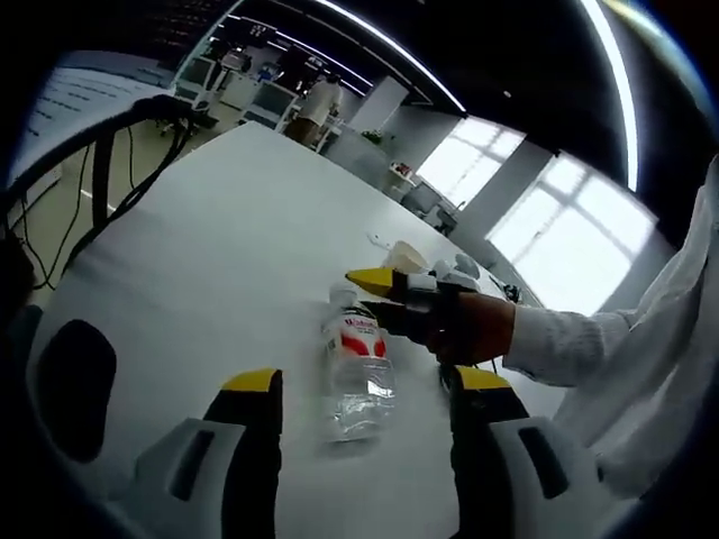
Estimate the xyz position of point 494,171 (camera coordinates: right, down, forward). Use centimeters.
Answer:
(197.9, -148.2, 306.0)

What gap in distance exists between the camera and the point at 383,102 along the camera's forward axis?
4.87 meters

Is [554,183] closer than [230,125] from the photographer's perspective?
Yes

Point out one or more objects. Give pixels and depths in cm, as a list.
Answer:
- bottle [357,371]: 18.5 cm
- white counter [225,225]: 27.2 cm

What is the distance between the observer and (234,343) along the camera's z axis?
0.18 meters

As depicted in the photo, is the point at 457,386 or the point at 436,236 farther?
the point at 436,236

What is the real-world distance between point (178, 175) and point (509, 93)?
131.92 inches

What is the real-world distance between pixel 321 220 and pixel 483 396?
442 millimetres

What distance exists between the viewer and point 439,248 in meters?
1.01

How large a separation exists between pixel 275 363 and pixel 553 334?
30.3cm

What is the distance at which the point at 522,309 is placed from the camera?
0.797ft

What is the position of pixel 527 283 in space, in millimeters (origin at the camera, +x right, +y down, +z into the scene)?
(1828, 188, 2244)

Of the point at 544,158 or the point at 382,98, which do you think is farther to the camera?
the point at 382,98

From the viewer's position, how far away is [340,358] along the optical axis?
194mm

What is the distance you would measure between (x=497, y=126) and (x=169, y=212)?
462.4 centimetres

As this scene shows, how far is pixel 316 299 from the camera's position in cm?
29.1

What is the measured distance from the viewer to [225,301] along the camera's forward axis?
19.9 cm

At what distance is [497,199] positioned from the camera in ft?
9.36
